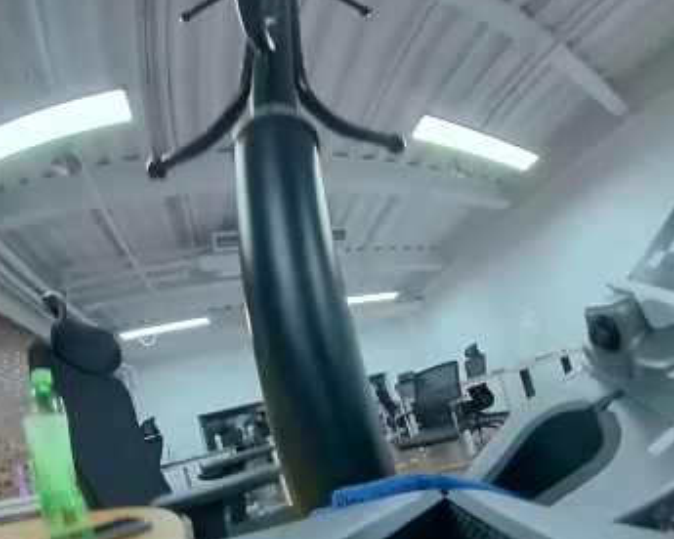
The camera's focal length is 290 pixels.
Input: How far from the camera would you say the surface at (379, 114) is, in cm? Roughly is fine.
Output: 249 centimetres
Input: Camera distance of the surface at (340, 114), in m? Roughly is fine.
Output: 2.46 metres
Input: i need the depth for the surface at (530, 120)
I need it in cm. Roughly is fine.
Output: 249 centimetres
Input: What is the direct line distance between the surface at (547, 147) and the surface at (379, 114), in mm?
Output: 1958 millimetres
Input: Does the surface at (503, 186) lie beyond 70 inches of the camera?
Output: yep
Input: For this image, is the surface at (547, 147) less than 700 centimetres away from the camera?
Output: yep
